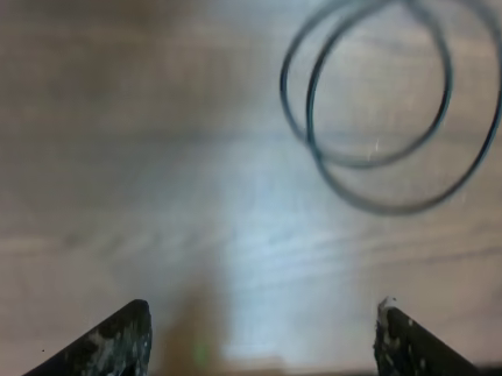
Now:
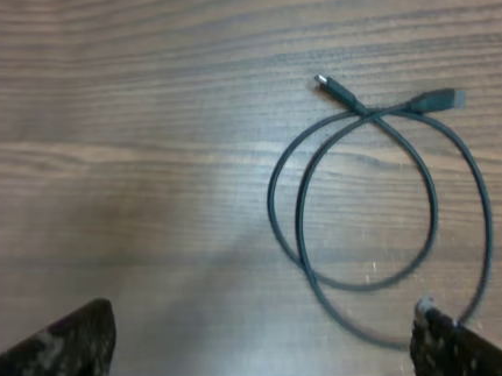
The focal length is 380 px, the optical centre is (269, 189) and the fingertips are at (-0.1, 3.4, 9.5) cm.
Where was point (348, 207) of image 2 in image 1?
[360, 90]
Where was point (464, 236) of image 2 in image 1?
[470, 122]
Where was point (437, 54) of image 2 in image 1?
out of view
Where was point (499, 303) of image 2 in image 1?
[485, 181]
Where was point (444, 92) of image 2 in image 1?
out of view
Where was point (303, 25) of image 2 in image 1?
out of view
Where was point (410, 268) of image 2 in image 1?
[411, 149]
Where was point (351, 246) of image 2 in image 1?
[357, 125]
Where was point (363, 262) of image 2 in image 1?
[367, 142]
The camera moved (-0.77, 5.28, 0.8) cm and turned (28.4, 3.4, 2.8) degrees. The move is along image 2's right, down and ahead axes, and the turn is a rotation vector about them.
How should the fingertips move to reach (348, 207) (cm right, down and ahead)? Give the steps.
Match in image 1: (360, 90)
Lens distortion: small
Corrected for the turn = (360, 90) rotated by (-28.4, -3.4, -2.8) degrees = (335, 279)
Parallax in y = 279 - 207 = 72 px
Pixels from centre = 279 - 189 = 90 px
Depth = (focal length * move down - pixels from centre * move ahead) / parallax = (380 * 5.28 - 90 * 0.8) / 72 = (2006.4 - 72) / 72 = 1934.4 / 72 = 26.9 cm
Right of the camera = (x - centre x) * depth / focal length = (348 - 269) * 26.9 / 380 = 5.6 cm
Down from the camera = (y - centre y) * depth / focal length = (207 - 189) * 26.9 / 380 = 1.3 cm
Offset = (right, down, depth) - fingertips = (5.6, 1.3, 26.9) - (-0.1, 3.4, 9.5) = (5.7, -2.1, 17.4) cm
Between the fingers? no
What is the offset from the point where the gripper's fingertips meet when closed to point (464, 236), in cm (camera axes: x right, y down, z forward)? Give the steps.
Match in image 1: (470, 122)
Lens distortion: small
Corrected for the turn = (470, 122) rotated by (-28.4, -3.4, -2.8) degrees = (449, 305)
Parallax in y = 305 - 236 = 69 px
Pixels from centre = 305 - 189 = 116 px
Depth = (focal length * move down - pixels from centre * move ahead) / parallax = (380 * 5.28 - 116 * 0.8) / 69 = (2006.4 - 92.8) / 69 = 1913.6 / 69 = 27.7 cm
Right of the camera = (x - centre x) * depth / focal length = (464 - 269) * 27.7 / 380 = 14.2 cm
Down from the camera = (y - centre y) * depth / focal length = (236 - 189) * 27.7 / 380 = 3.4 cm
Offset = (right, down, depth) - fingertips = (14.2, 3.4, 27.7) - (-0.1, 3.4, 9.5) = (14.3, 0.0, 18.2) cm
Between the fingers? no
